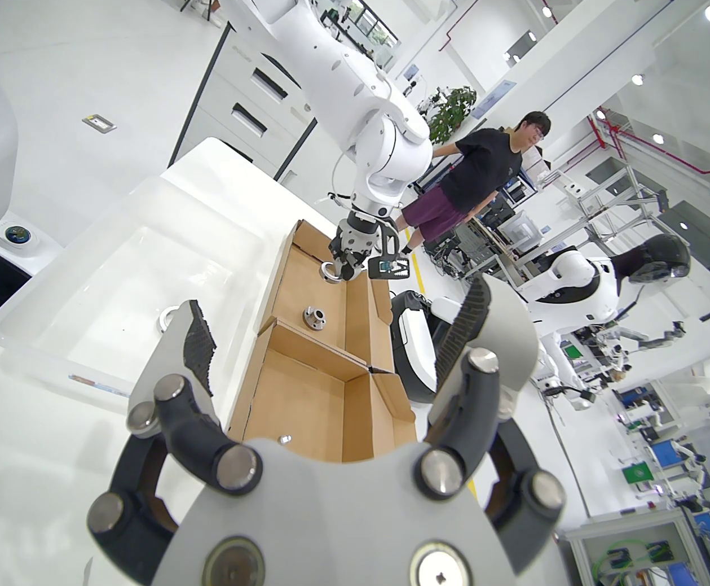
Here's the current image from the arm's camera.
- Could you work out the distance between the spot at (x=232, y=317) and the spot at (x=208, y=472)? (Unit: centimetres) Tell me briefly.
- About 43.8 cm apart.
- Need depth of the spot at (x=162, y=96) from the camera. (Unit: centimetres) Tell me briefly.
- The camera is 182.0 cm from the spot at (x=162, y=96).
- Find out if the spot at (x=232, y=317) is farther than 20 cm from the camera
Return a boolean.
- true
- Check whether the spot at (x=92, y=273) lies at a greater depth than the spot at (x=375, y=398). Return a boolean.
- false
